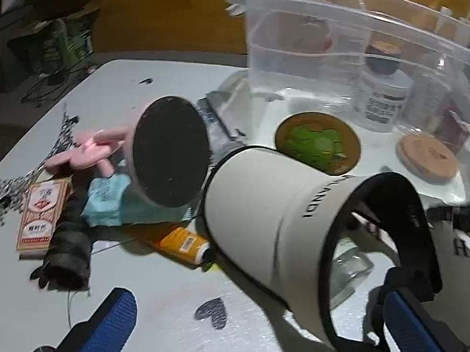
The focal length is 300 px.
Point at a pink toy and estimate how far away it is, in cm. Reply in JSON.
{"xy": [92, 151], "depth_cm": 27.1}
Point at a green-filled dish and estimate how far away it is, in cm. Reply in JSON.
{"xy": [316, 141], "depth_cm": 30.7}
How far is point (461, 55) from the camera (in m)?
0.182
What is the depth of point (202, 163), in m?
0.273
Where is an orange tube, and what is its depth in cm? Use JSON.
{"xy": [184, 244], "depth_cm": 26.4}
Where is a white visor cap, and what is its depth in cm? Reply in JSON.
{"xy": [274, 213], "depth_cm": 23.4}
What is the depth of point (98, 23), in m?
1.019
